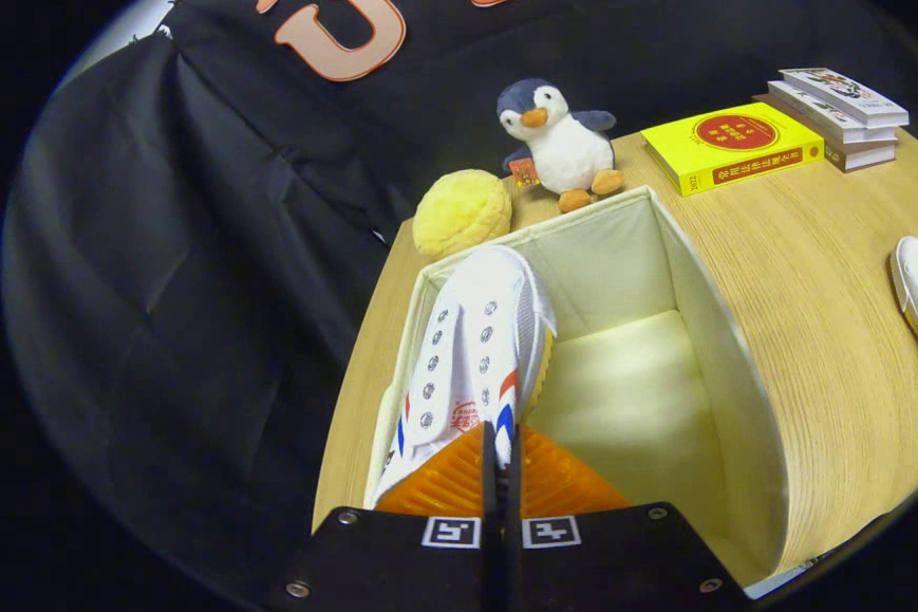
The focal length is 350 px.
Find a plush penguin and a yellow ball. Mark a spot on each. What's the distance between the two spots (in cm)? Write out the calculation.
Plush penguin: at (570, 152), depth ≈ 46.1 cm
Yellow ball: at (463, 216), depth ≈ 48.4 cm
Difference in the image plane ≈ 18.8 cm
Depth difference = 48.4 − 46.1 = 2.3 cm
Straight-line distance = √(difference in the image plane² + depth difference²) = √(18.8² + 2.3²) = 18.9 cm
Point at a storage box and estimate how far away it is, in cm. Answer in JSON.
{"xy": [655, 406], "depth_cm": 26.8}
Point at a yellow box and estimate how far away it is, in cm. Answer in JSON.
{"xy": [730, 145], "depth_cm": 38.9}
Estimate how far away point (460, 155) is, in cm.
79.7
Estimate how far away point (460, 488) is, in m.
0.090
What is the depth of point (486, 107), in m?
0.679
